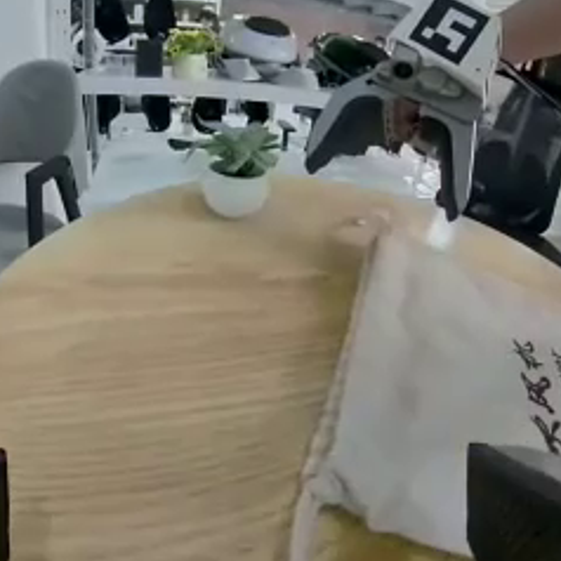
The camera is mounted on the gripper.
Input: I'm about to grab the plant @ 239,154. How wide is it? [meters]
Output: 0.055 meters
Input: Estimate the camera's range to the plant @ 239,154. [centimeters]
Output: 28.4 centimeters
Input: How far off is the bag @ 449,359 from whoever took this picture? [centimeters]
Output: 20.3 centimeters
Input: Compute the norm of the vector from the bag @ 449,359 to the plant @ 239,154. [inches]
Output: 8.6 inches
